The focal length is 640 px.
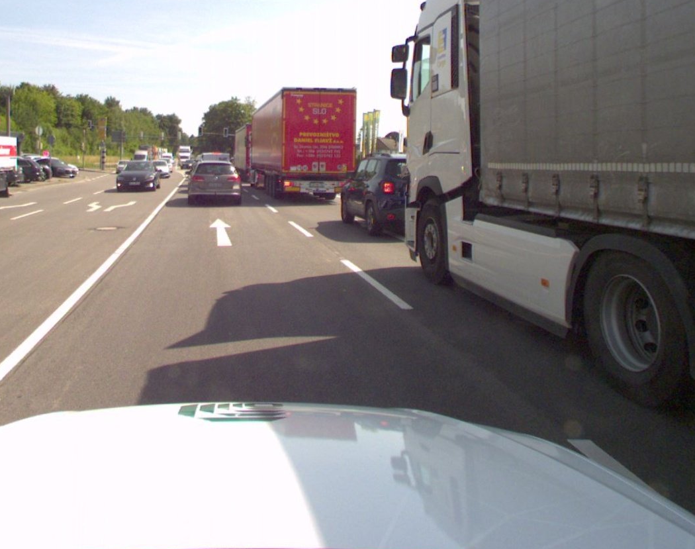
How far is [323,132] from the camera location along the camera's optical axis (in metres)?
21.9

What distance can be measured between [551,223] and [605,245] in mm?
1520

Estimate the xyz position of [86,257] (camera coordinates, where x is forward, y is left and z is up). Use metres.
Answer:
(9.41, 4.01, 0.20)

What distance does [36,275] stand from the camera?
8026 mm

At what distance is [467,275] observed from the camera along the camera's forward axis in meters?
7.06

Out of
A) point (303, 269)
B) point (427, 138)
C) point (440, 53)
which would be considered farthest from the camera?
point (303, 269)

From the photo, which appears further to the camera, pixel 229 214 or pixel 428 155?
pixel 229 214

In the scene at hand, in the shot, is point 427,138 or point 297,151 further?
point 297,151

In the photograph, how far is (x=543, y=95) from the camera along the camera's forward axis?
5241 millimetres

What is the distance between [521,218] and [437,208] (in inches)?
57.1

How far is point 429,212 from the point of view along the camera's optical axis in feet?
26.4

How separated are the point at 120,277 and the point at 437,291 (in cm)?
389

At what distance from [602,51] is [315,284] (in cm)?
438

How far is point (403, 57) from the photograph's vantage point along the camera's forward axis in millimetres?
8587

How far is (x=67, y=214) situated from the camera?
16.6 meters

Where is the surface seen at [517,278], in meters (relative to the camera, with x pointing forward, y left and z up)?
(5.99, -1.40, 0.00)

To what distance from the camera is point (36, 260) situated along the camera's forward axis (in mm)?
9047

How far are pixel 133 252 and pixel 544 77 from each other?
696 centimetres

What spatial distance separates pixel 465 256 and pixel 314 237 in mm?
5617

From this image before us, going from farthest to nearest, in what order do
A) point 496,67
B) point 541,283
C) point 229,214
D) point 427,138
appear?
point 229,214 → point 427,138 → point 496,67 → point 541,283

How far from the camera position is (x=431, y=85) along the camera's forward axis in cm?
795

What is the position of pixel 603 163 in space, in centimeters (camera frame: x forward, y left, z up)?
(459, -165, 75)
